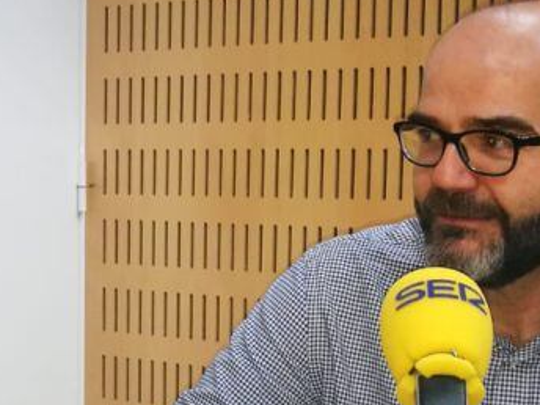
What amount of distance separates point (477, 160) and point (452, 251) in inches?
5.6

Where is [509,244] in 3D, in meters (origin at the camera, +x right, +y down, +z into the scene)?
(0.35, 0.06, 1.97)

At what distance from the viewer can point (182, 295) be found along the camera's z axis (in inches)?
148

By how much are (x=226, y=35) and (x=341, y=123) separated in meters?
0.43

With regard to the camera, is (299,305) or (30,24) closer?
(299,305)

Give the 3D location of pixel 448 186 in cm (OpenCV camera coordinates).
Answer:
(26, -2, 197)

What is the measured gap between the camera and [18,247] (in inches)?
143

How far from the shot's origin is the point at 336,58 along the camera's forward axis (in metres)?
3.54

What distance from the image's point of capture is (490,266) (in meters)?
1.97

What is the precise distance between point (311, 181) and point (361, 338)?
1537 millimetres

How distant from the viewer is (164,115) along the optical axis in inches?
148

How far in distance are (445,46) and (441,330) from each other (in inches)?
38.7

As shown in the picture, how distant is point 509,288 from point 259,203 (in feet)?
5.49

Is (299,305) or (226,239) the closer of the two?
(299,305)

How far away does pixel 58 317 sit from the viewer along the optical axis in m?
3.82

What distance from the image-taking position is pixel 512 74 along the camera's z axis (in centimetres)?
196

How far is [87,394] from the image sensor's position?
394 cm

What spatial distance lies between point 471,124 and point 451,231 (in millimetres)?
166

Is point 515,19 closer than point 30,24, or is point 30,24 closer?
point 515,19

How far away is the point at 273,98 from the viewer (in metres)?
3.62

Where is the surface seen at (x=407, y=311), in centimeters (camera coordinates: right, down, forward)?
(12, 10, 116)
